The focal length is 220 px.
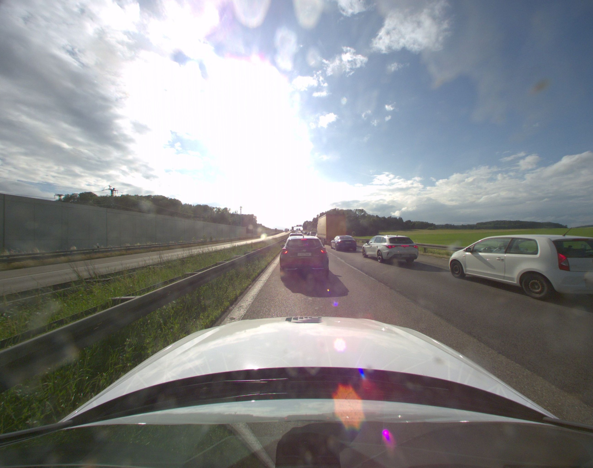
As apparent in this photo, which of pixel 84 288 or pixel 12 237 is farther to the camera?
pixel 12 237

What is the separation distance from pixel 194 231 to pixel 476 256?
56155 millimetres

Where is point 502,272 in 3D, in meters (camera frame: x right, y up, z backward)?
(5.31, -1.05, -5.84)

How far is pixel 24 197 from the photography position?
2031 centimetres

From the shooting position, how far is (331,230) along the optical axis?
28499mm

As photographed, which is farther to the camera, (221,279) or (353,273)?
(353,273)

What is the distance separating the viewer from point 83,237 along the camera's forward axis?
25889 millimetres

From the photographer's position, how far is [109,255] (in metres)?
21.8

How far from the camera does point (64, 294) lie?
3.93 m

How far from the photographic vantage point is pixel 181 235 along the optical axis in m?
47.7

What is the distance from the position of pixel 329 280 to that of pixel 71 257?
73.9 ft

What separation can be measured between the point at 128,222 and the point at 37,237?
11.7 metres

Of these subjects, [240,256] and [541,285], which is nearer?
[541,285]

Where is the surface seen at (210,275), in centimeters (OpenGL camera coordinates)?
(-220, -103, -545)

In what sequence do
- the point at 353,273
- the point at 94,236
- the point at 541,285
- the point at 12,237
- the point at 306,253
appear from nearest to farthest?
the point at 541,285, the point at 306,253, the point at 353,273, the point at 12,237, the point at 94,236

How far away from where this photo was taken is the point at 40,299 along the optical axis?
3576 mm

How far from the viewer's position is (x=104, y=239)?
28670 millimetres

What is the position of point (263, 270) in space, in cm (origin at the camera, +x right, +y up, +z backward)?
(-161, -161, -963)

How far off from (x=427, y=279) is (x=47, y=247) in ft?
108

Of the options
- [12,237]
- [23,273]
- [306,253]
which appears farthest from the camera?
[12,237]

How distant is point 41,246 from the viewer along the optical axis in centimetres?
2150

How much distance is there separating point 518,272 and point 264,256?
10.7 metres

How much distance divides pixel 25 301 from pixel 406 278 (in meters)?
8.77
